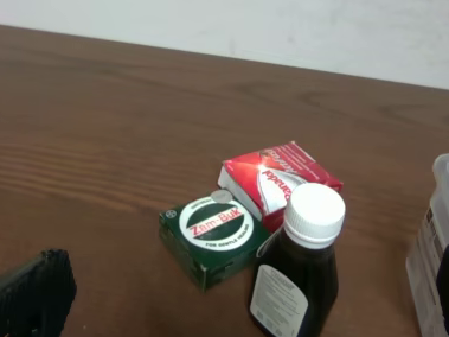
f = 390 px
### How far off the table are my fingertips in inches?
6.6

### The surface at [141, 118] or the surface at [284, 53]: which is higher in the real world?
surface at [284, 53]

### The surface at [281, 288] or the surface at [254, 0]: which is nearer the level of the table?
surface at [281, 288]

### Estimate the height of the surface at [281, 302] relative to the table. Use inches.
1.6

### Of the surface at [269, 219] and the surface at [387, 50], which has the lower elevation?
surface at [269, 219]

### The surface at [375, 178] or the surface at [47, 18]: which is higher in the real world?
surface at [47, 18]

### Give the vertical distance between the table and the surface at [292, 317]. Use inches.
1.4

